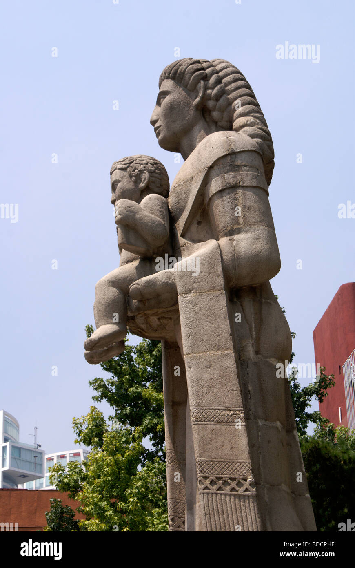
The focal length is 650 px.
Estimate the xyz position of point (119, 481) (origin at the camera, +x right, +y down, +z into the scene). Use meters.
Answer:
(-1.60, 5.48, 17.95)

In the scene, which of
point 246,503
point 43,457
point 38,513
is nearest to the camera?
point 246,503

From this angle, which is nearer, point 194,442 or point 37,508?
point 194,442

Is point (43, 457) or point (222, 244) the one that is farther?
point (43, 457)

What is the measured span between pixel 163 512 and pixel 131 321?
39.1ft

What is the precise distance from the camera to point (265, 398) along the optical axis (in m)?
6.10

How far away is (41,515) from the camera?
26312 millimetres

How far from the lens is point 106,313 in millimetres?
6516

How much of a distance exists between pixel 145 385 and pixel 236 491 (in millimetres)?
15773

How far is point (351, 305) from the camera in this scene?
27.7 m

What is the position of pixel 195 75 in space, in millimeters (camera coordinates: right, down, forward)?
(200, -2340, 7277)

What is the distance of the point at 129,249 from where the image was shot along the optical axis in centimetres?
669

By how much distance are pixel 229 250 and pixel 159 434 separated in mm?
14889

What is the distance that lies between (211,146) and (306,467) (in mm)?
12292

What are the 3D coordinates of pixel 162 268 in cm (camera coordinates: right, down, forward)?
(-16, -16, 676)

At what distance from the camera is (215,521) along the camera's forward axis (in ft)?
17.9

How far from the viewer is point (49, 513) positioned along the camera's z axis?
21.2 m

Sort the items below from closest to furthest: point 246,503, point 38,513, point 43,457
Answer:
point 246,503, point 38,513, point 43,457

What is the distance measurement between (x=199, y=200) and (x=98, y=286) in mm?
1383

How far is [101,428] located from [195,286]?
49.0ft

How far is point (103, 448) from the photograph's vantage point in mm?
18984

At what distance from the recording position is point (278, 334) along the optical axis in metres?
6.32

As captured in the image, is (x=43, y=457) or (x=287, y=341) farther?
(x=43, y=457)
